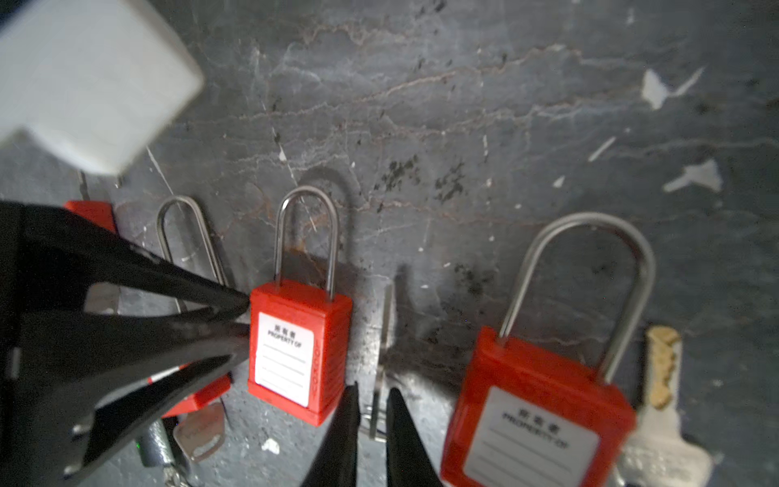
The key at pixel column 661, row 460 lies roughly 8.7 centimeters from the fingertips.
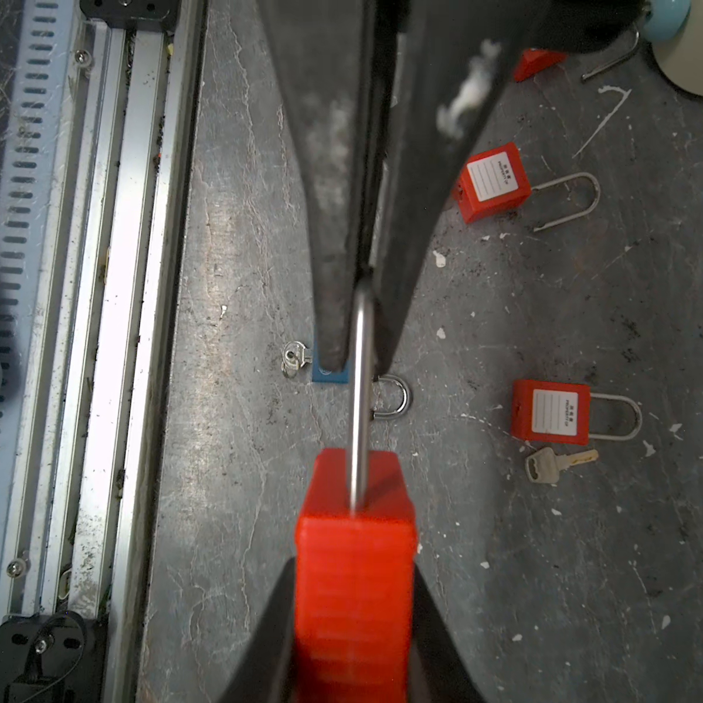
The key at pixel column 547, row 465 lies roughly 23.8 centimeters from the fingertips.
